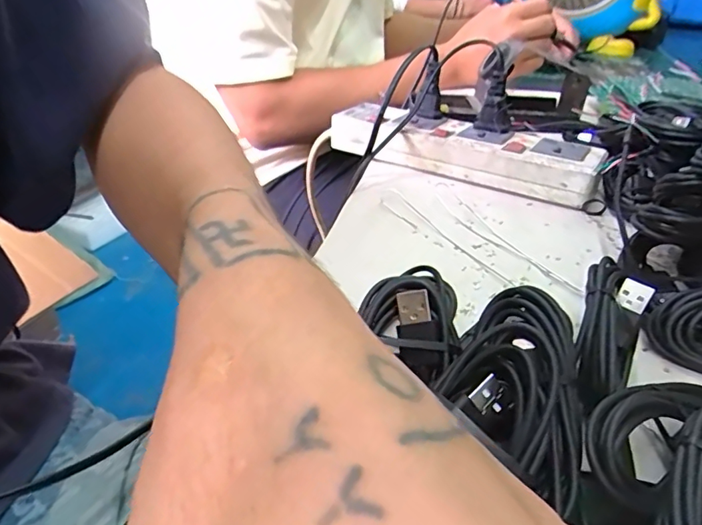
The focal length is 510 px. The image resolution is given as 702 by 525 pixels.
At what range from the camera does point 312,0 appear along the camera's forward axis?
63.1 cm

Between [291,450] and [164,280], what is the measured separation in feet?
4.971

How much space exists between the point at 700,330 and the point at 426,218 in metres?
0.158

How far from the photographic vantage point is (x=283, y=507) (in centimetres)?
8.2

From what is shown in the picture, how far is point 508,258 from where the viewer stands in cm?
29.3

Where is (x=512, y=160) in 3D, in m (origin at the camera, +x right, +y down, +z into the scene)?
(0.115, -0.072, 0.359)

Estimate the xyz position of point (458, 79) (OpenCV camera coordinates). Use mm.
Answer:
(131, -224, 619)

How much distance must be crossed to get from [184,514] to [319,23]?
70.8 centimetres

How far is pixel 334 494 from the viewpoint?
0.082 meters

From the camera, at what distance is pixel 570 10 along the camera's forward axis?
3.043 feet

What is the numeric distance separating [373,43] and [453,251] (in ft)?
2.026

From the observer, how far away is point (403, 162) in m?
0.405

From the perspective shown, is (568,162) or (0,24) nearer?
(0,24)

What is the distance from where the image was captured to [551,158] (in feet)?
1.163

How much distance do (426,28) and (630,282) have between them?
649 mm

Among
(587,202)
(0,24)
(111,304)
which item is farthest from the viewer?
(111,304)

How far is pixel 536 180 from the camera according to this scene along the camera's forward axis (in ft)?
1.162

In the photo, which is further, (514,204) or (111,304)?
(111,304)

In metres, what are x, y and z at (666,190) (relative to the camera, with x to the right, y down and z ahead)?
(0.164, -0.037, 0.263)

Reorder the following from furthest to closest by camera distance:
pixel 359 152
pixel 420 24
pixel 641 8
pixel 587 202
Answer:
1. pixel 641 8
2. pixel 420 24
3. pixel 359 152
4. pixel 587 202

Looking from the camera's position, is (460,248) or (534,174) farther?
(534,174)

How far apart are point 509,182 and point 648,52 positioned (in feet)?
2.527

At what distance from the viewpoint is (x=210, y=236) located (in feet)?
0.405
